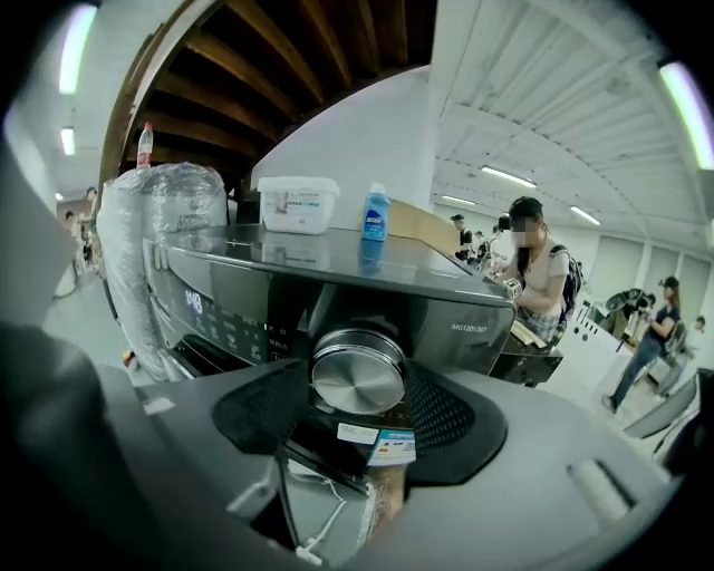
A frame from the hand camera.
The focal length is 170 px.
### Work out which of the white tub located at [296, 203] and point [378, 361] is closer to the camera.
Point [378, 361] is in front.

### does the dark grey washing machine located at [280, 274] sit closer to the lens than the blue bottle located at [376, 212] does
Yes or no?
yes

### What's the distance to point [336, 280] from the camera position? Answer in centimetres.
Its depth is about 10.2 centimetres.

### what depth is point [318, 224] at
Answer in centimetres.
I'd estimate 31.5 centimetres.

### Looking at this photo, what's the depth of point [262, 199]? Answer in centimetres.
Point [262, 199] sits about 30.1 centimetres away.

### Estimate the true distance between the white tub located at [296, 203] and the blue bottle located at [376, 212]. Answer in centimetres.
Roughly 15.8 centimetres.

